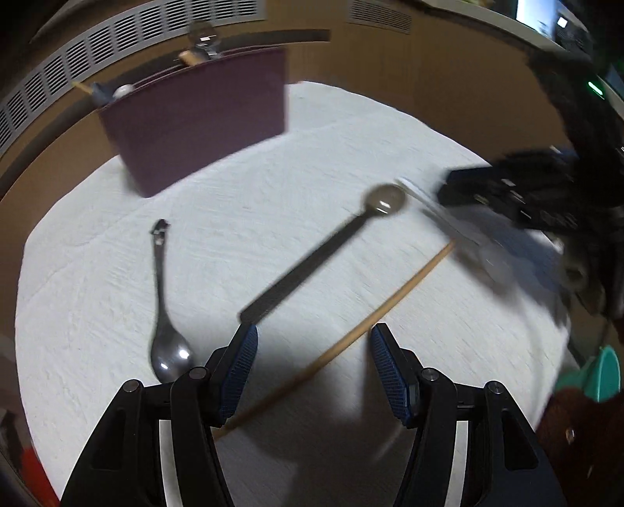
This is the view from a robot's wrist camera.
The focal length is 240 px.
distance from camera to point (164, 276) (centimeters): 14.3
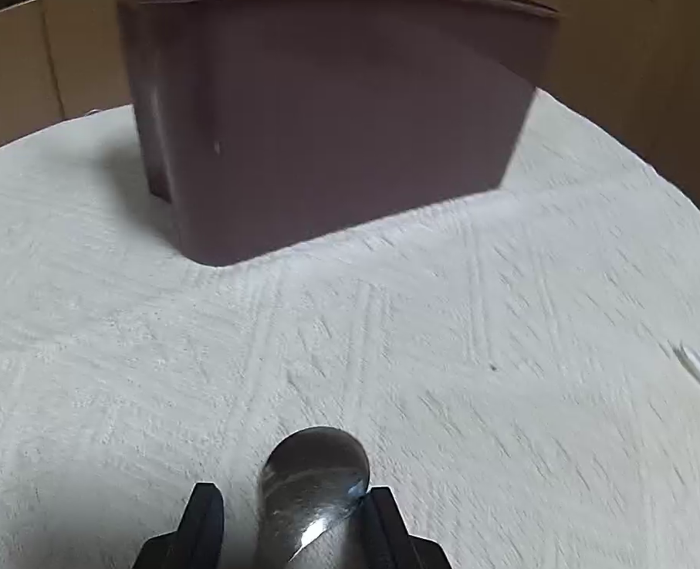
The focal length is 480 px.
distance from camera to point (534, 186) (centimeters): 26.2
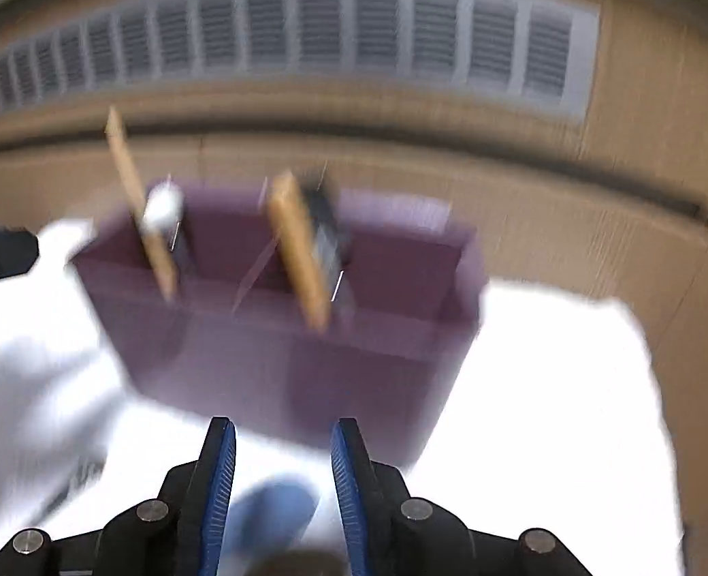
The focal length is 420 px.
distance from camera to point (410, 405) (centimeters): 16.3
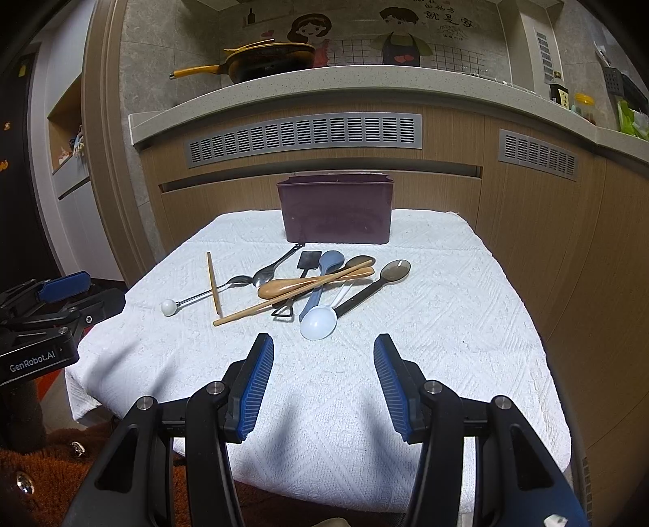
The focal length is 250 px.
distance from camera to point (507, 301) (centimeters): 25.1
